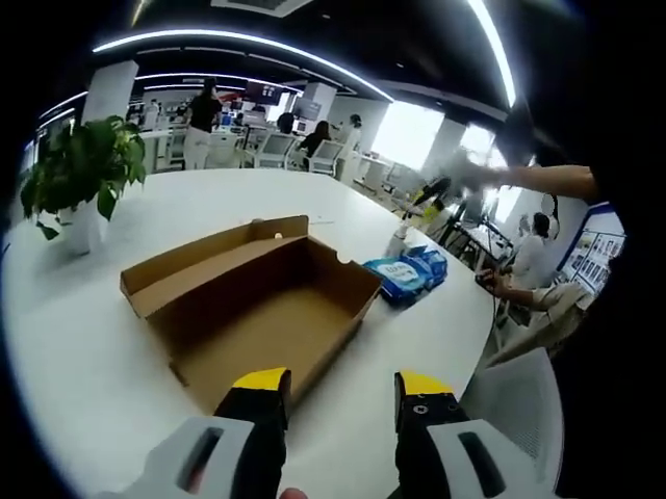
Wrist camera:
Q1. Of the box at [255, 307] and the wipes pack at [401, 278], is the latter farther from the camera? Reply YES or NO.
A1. YES

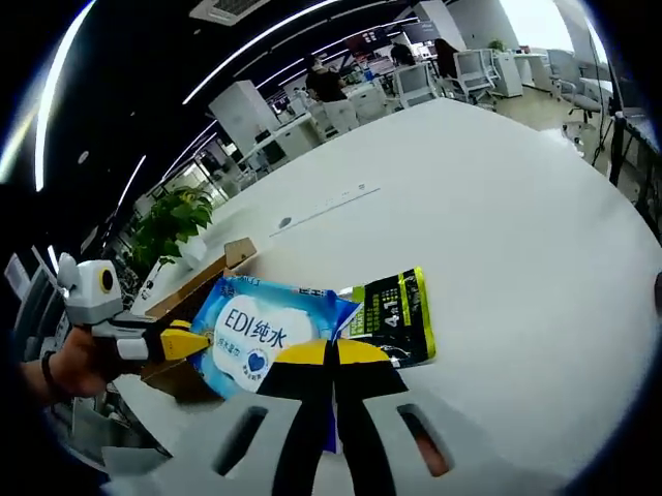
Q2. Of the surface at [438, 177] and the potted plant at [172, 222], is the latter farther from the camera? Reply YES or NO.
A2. YES

